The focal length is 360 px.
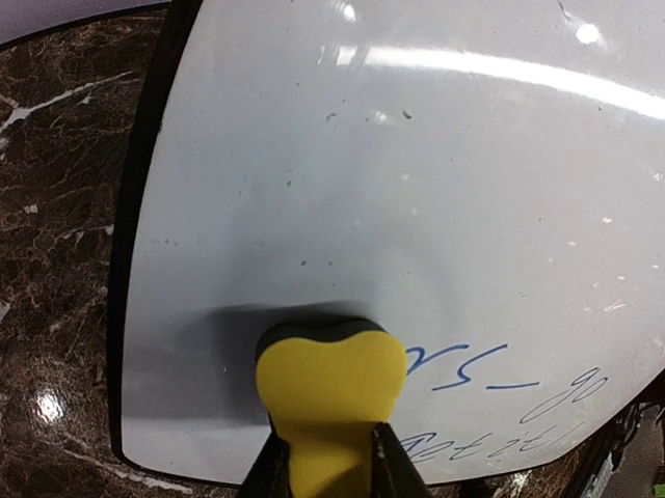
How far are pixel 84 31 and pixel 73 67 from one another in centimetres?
4.8

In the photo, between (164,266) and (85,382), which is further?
(85,382)

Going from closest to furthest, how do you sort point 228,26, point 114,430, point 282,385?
point 228,26
point 282,385
point 114,430

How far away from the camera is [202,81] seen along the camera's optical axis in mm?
60

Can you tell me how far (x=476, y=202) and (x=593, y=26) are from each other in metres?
0.06

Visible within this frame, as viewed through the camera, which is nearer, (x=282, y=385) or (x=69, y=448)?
(x=282, y=385)

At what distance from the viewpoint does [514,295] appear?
0.11 m

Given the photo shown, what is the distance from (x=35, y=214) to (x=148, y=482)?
0.19m

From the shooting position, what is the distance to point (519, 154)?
0.252 feet

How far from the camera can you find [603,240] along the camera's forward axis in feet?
0.32

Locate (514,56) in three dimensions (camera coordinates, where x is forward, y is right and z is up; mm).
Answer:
(63, 42, 43)

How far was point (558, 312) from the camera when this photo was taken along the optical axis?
116 millimetres

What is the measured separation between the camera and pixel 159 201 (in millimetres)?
74

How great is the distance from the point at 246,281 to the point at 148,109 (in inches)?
1.90

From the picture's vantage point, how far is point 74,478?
149mm

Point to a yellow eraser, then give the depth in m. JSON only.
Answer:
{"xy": [330, 379], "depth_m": 0.082}

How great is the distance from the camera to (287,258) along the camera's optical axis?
8.7 centimetres

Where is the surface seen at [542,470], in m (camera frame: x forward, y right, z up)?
(0.309, 0.258, -0.259)
